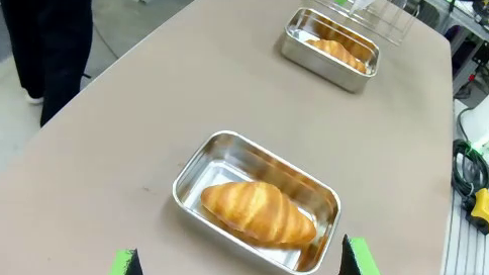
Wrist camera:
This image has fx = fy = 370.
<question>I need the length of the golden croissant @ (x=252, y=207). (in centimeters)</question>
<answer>14.0 centimeters</answer>
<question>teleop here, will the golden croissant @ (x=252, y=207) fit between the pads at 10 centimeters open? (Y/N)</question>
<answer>Y</answer>
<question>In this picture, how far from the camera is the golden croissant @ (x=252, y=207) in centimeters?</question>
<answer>42.2 centimeters</answer>
